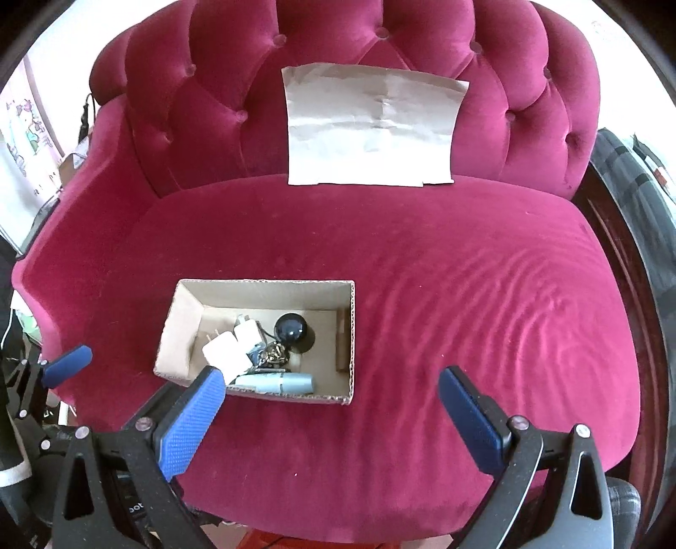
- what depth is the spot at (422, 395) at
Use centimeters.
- Estimated at 26.0 cm.
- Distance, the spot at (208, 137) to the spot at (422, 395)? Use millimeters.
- It comes to 574 mm.
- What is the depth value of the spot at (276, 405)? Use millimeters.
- Maybe 264 mm.
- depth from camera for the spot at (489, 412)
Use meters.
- Its depth is about 0.072 m.
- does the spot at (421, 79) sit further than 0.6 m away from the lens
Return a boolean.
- false
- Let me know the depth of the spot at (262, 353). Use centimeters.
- Somewhere near 27.9 cm.
